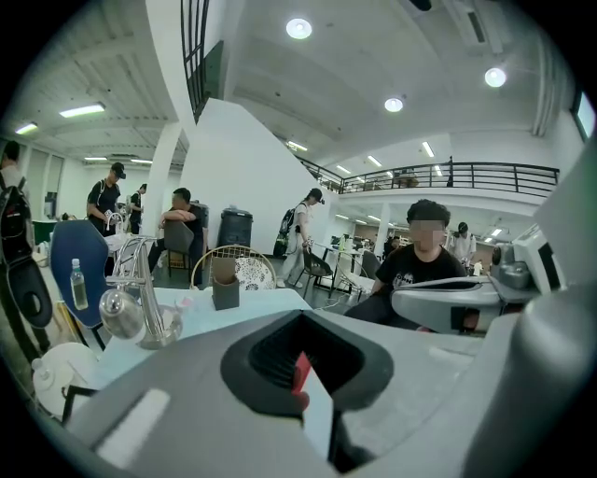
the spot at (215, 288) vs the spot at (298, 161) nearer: the spot at (215, 288)
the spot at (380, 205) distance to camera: 4.55 m
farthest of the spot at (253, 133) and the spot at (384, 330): the spot at (253, 133)
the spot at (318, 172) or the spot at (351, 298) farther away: the spot at (318, 172)
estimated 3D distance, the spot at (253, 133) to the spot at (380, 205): 4.50 m
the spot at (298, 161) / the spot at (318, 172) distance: 2.12 m
